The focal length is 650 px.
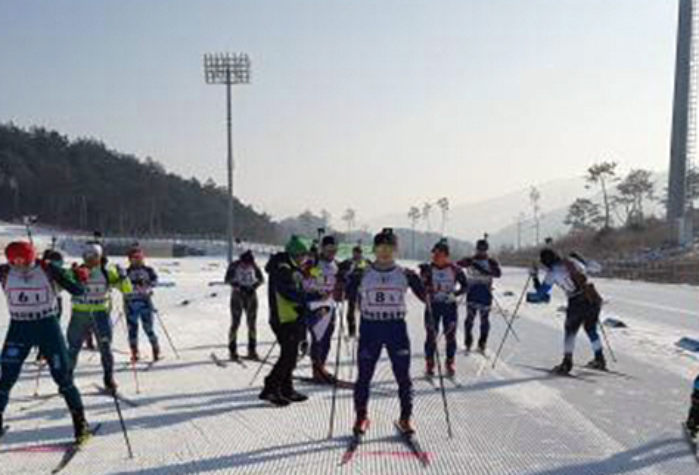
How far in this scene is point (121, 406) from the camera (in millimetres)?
7534

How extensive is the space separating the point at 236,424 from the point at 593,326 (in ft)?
19.8

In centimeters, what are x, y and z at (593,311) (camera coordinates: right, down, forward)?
(373, 115, 1009)

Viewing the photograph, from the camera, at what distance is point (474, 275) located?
1193 centimetres

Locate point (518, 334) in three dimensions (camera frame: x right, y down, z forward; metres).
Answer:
(3.78, 2.18, 14.70)

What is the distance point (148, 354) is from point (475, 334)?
294 inches

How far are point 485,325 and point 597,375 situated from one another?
8.41 feet

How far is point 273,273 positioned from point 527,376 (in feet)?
14.1

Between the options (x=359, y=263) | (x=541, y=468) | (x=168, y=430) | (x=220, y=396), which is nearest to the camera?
(x=541, y=468)

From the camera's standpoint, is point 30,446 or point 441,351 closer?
point 30,446

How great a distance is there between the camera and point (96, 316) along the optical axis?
828 cm

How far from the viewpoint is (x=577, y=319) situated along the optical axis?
1006 cm

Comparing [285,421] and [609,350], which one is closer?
[285,421]

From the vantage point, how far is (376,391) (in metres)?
8.37

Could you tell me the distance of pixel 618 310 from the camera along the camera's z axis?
21256mm

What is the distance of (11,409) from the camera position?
23.7ft

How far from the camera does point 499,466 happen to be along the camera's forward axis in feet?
18.0

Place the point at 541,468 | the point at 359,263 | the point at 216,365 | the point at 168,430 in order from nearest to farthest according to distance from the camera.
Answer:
the point at 541,468 < the point at 168,430 < the point at 216,365 < the point at 359,263

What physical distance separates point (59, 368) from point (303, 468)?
2.42m

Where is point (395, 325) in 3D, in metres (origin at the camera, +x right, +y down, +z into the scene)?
(0.44, 0.84, 6.18)

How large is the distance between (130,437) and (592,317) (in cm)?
706

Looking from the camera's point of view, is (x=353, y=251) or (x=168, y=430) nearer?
(x=168, y=430)

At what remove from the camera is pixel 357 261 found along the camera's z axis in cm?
1329
